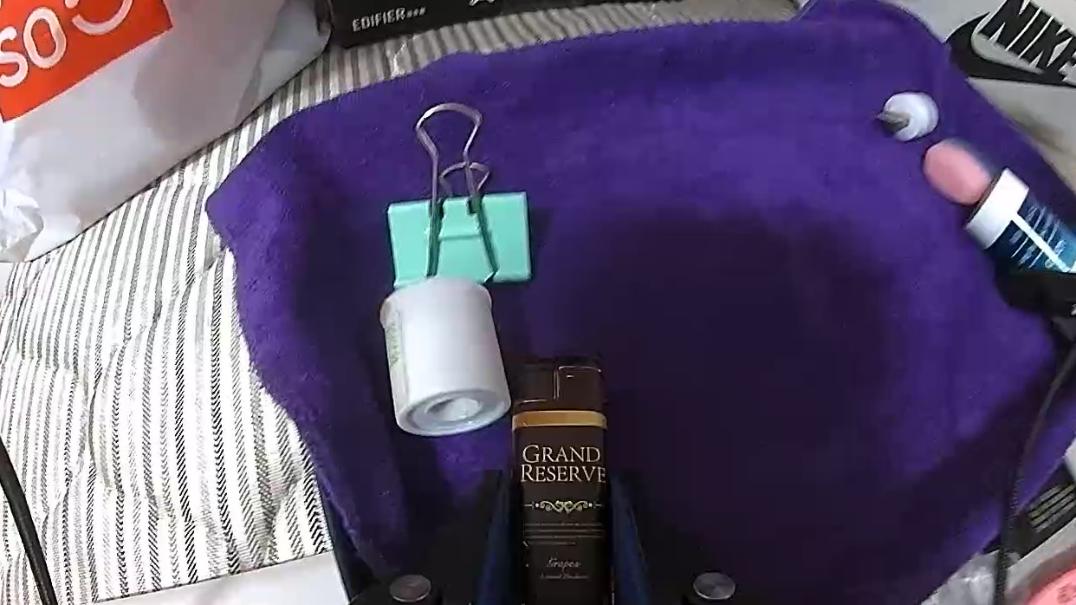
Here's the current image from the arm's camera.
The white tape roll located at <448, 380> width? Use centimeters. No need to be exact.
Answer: 3 centimeters
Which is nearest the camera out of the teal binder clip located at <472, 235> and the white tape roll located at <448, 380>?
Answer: the white tape roll
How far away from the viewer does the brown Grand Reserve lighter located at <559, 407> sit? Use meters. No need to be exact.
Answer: 0.13 meters
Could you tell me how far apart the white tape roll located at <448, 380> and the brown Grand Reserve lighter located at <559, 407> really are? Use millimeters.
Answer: 28 millimeters
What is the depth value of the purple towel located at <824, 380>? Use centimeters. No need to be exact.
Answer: 15 centimeters
